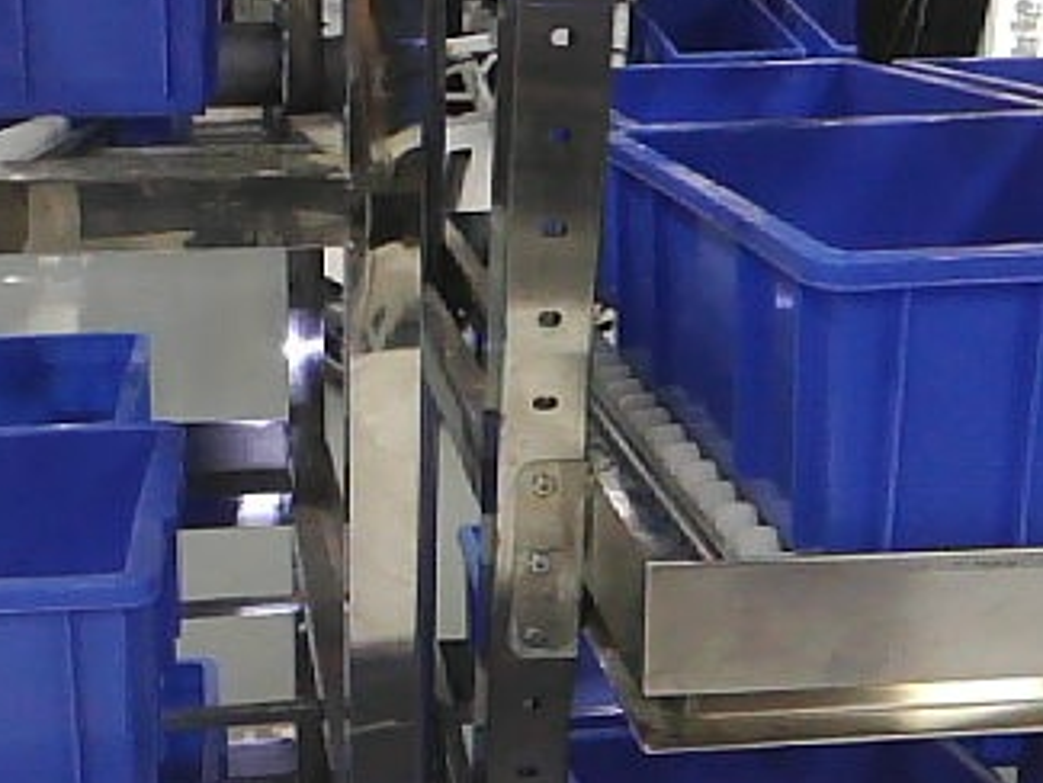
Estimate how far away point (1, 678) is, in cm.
85.8
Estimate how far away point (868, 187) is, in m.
1.17
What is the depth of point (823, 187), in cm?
116.5
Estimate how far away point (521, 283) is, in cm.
81.8
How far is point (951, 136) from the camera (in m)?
1.18
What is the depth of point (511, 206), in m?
0.80
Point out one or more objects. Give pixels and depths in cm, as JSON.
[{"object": "large blue bin right shelf", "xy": [967, 322], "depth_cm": 74.8}]
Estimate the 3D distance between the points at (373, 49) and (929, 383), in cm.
30.8
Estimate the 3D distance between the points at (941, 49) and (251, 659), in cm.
200.1
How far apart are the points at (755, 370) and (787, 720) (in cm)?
18.8
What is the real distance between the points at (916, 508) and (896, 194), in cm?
47.9
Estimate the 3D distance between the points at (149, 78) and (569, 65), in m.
0.46
